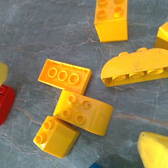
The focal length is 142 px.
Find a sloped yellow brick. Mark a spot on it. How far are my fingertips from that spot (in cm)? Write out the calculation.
Where the fingertips would meet: pixel (67, 139), depth ≈ 9.3 cm
Sloped yellow brick: pixel (56, 135), depth ≈ 14.2 cm
Forward = object depth − fingertip depth = 14.2 − 9.3 = 4.9 cm
Right of the fingertips ≈ -1.1 cm
Down from the fingertips ≈ 1.5 cm
Total distance = √(forward² + right² + down²) = √(4.9² + (-1.1)² + 1.5²) = 5.2 cm
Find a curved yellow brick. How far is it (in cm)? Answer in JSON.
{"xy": [84, 112], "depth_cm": 14.3}
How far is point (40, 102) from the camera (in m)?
0.192
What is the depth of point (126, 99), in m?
0.149
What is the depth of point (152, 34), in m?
0.157
